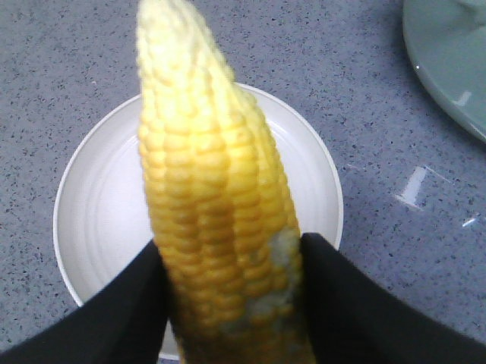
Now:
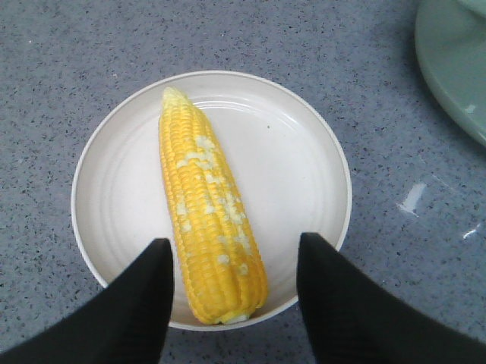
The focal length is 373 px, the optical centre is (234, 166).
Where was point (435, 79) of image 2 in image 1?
[424, 69]
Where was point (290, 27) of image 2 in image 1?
[273, 19]
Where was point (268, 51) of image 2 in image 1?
[251, 47]
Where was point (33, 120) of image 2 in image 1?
[12, 135]
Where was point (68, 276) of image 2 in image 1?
[56, 295]
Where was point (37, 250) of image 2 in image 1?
[24, 270]
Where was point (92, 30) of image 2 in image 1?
[68, 36]
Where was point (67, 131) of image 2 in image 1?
[48, 145]
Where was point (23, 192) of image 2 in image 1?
[7, 211]
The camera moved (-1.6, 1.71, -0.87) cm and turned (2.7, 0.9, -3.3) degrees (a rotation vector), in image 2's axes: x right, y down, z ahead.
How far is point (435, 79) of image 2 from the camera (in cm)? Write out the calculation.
Same point in image 1: (424, 69)
Lens distortion: small
Corrected for the turn = (424, 69) rotated by (-2.7, -0.9, 3.3) degrees = (419, 99)
Disparity in y = 99 - 79 = 20 px
Pixels from centre = 99 - 166 = -67 px
Depth = (focal length · move down - pixels from centre · move ahead) / disparity = (373 · 1.71 - (-67) · (-0.87)) / 20 = (637.83 - 58.29) / 20 = 579.54 / 20 = 29.0 cm
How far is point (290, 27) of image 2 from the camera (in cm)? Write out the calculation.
Same point in image 1: (273, 19)
Lens distortion: small
Corrected for the turn = (273, 19) rotated by (-2.7, -0.9, 3.3) degrees = (274, 41)
Disparity in x = 274 - 290 = -16 px
Pixels from centre = 274 - 234 = 40 px
Depth = (focal length · move right - pixels from centre · move ahead) / disparity = (373 · (-1.6) - 40 · (-0.87)) / (-16) = (-596.8 - (-34.8)) / (-16) = -562 / (-16) = 35.1 cm
